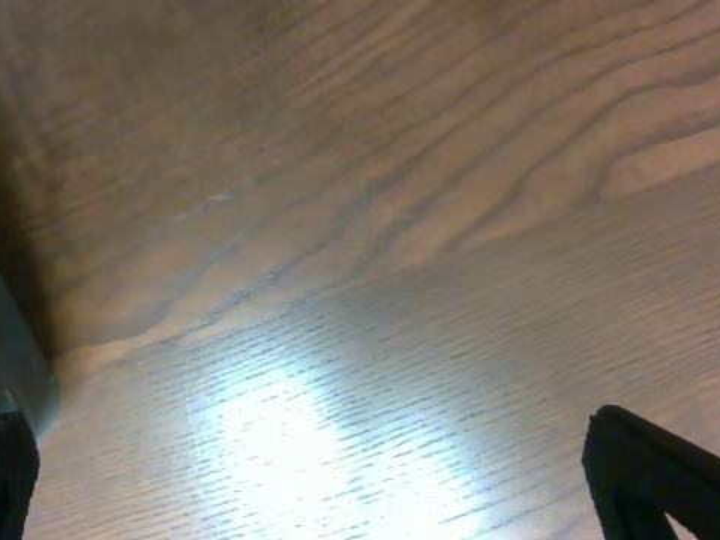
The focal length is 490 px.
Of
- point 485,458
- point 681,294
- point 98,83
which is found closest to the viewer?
point 98,83

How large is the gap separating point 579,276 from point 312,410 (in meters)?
0.15

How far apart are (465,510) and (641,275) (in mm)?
155

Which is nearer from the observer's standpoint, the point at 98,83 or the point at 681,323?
the point at 98,83

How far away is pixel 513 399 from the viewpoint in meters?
0.26

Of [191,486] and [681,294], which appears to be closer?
[681,294]

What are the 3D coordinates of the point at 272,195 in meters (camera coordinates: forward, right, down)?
(0.235, -0.043, -0.036)

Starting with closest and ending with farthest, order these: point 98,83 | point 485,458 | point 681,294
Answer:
point 98,83
point 681,294
point 485,458

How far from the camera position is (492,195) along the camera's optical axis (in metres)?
0.23

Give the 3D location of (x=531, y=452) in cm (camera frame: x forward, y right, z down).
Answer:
(26.5, 9.1, 9.7)

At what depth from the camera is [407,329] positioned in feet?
0.82

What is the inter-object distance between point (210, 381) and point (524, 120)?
204mm

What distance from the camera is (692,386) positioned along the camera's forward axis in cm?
25.7

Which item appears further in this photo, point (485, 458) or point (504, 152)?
point (485, 458)

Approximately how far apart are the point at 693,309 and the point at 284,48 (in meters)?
0.23

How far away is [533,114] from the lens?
227 mm

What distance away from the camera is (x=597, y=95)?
226 millimetres

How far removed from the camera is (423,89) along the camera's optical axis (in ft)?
0.74

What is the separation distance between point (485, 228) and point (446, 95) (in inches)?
2.56

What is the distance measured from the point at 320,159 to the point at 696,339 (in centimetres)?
20.5

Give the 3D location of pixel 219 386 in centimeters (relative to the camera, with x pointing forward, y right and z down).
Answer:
(25.8, -7.6, 6.3)

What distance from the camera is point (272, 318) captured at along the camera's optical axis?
249mm

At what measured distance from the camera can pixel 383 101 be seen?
0.741ft
